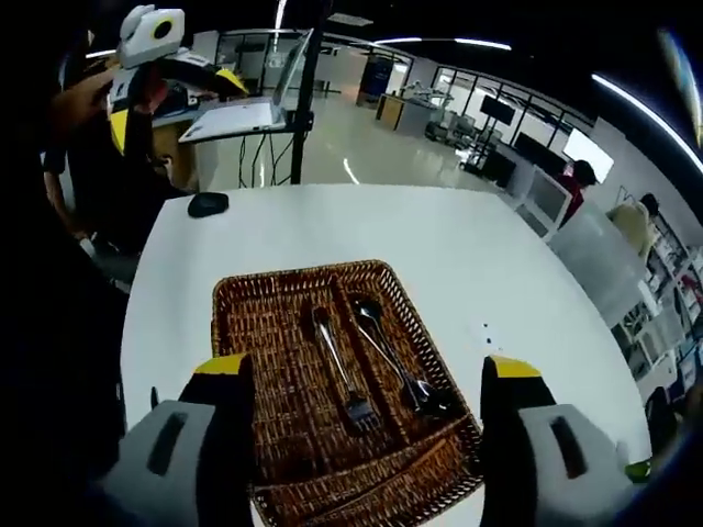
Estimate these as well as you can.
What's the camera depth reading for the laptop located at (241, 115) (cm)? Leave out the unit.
50.2
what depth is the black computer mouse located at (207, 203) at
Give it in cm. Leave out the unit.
40.2
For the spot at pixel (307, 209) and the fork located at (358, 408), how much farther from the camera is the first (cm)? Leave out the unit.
27.1
